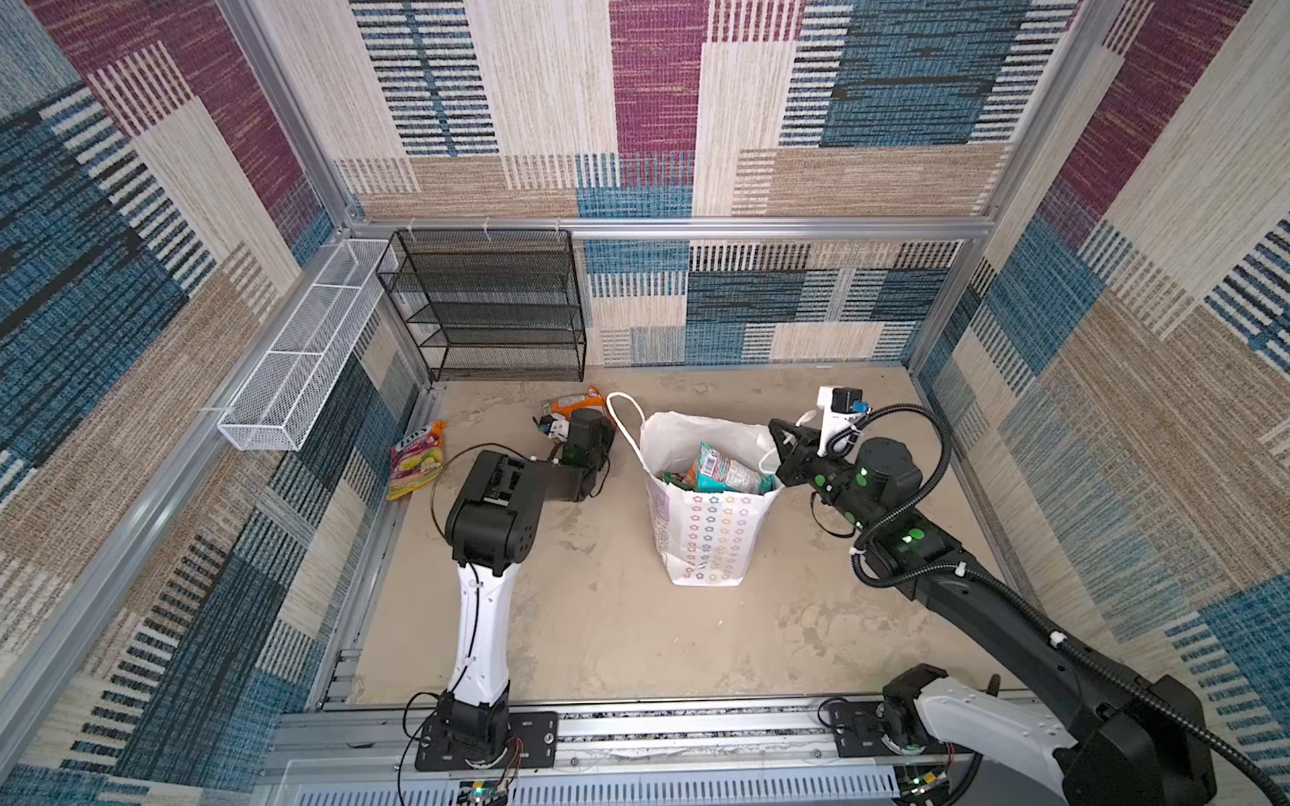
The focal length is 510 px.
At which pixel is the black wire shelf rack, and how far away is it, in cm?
(479, 305), 113.2 cm
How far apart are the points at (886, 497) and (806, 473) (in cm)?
12.5
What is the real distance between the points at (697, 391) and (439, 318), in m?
0.60
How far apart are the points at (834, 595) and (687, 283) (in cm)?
68.6
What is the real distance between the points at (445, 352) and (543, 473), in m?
0.67
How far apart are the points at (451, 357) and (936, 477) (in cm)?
98.6
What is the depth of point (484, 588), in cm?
60.5
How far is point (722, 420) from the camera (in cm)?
80.4
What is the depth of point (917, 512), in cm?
61.7
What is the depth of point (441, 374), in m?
1.13
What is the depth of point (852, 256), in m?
1.07
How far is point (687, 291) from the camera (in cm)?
112.8
